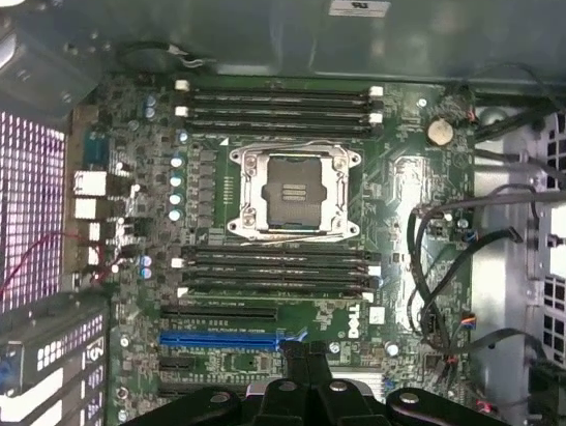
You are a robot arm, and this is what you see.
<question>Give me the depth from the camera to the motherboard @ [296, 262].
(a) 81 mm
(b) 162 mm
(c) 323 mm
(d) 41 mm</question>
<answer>c</answer>
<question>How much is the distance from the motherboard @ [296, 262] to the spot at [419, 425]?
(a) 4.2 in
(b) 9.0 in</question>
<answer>b</answer>
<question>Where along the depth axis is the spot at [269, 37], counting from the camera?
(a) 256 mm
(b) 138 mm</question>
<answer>a</answer>
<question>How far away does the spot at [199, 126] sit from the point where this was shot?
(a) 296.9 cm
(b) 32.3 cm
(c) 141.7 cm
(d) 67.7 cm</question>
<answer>b</answer>
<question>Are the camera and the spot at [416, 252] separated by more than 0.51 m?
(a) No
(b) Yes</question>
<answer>a</answer>
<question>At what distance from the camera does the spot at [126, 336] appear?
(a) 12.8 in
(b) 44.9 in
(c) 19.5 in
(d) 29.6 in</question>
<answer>a</answer>
